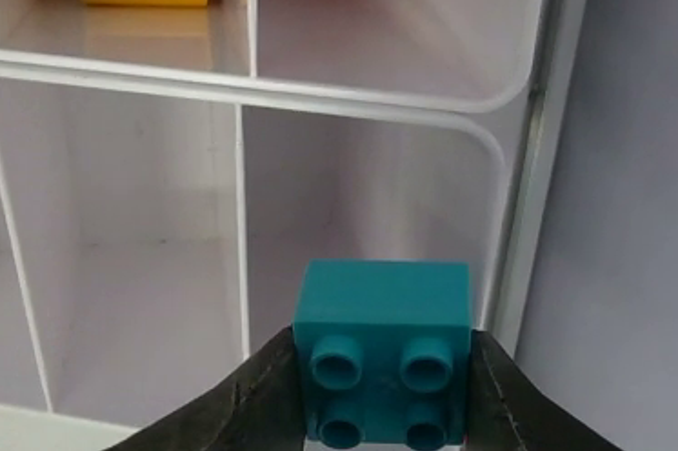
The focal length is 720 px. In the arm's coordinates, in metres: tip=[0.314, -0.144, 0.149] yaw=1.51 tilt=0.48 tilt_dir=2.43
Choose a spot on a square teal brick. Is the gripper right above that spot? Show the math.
Square teal brick: pixel (382, 330)
Spot straight below the gripper: (385, 343)
Offset right in the picture ~ -0.004 m
Offset up in the picture ~ 0.012 m
Picture right, in the arm's axes = (cos(yaw), sin(yaw)) = (cos(1.51), sin(1.51)) = (0.061, 0.998)
Picture up, in the arm's axes = (-sin(yaw), cos(yaw)) = (-0.998, 0.061)
Move = offset right * picture right + offset up * picture up = -0.004 * (0.061, 0.998) + 0.012 * (-0.998, 0.061) = (-0.012, -0.003) m
Goal = tip + move = (0.314, -0.144) + (-0.012, -0.003) = (0.302, -0.147) m
Length of the move = sqrt((-0.012)**2 + (-0.003)**2) = 0.012 m
Lined up (within 0.02 m)? 0.012 < 0.02, so yes
